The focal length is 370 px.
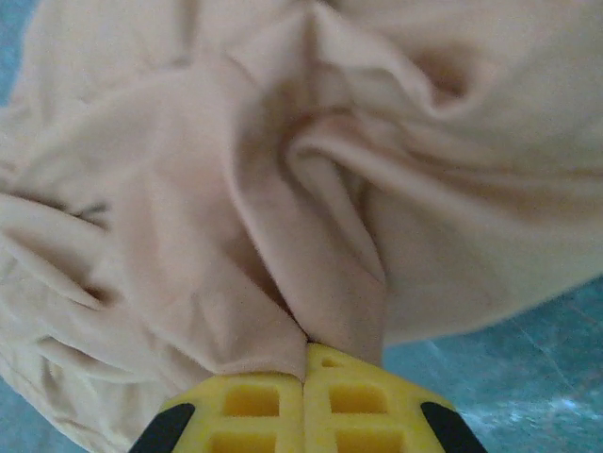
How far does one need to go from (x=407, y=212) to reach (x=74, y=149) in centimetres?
18.1

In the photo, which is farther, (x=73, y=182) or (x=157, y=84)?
(x=73, y=182)

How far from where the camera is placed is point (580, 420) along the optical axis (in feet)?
0.352

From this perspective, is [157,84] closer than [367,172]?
No

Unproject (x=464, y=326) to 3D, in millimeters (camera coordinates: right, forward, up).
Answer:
(52, 121, -34)

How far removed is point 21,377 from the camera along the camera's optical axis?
12.23 inches

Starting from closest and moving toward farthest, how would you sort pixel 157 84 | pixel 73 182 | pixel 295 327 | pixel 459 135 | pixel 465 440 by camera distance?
pixel 465 440
pixel 295 327
pixel 459 135
pixel 157 84
pixel 73 182

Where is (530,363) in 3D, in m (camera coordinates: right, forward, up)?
(0.070, 0.113, -0.043)

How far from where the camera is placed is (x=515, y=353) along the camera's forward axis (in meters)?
0.114

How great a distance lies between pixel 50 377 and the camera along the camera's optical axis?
0.282 meters

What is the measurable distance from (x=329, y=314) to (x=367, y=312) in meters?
0.017

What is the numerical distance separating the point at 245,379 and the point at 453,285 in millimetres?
78

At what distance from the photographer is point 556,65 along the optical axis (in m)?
0.099

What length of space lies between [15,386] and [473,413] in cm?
38.3

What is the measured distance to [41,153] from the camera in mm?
214

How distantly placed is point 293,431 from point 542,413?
0.315 feet

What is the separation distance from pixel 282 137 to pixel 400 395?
9.1 cm

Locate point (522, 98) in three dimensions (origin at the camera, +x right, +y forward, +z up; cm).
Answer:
(6.2, 10.4, 3.6)

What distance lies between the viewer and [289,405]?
0.065m

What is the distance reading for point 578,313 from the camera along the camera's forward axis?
0.344 feet

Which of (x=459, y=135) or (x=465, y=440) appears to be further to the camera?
(x=459, y=135)

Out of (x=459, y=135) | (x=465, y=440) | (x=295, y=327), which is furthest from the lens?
(x=459, y=135)

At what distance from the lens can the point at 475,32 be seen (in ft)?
0.359
